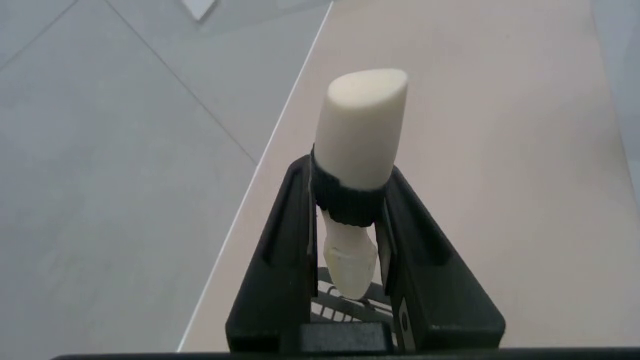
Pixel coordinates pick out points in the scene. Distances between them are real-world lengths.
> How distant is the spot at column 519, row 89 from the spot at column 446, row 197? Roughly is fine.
25cm
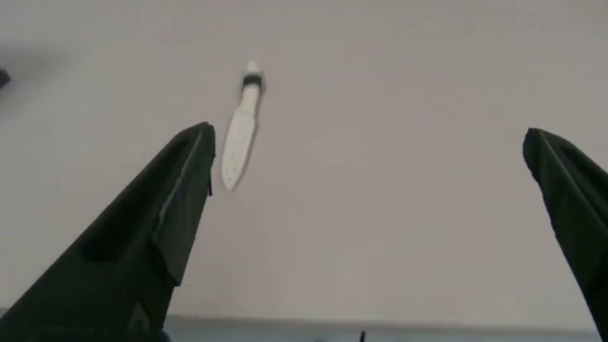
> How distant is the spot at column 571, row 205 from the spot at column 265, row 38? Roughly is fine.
56cm
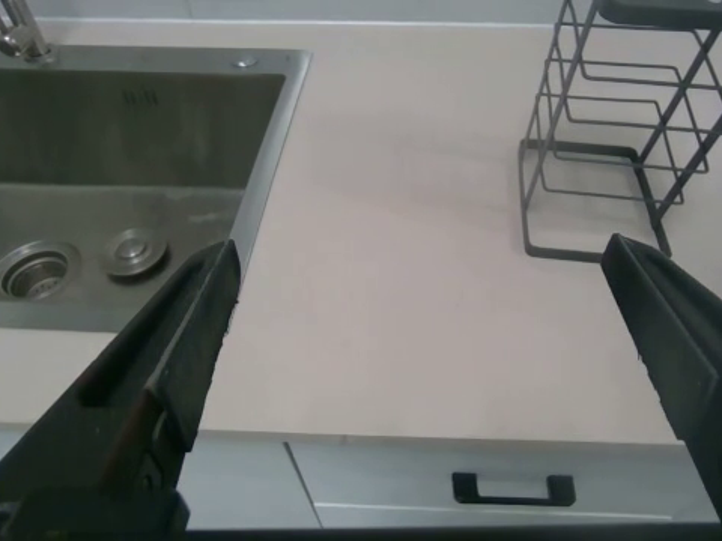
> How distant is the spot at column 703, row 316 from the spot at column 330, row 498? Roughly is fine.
45cm
